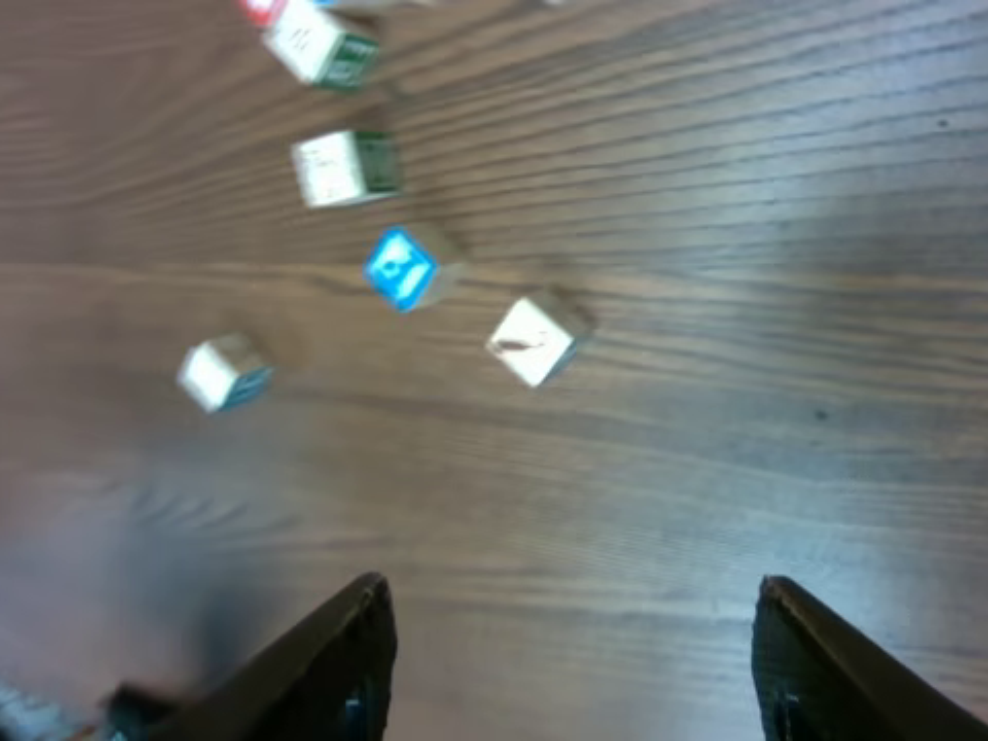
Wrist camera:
**Question:** quick check: the blue-and-white block at pixel (414, 266) left or right of the tool tip
**Answer:** left

**Question:** Distance the end effector must still advance to draw level with the blue-and-white block at pixel (414, 266) in inches? Leave out the unit.
**Answer:** 8.9

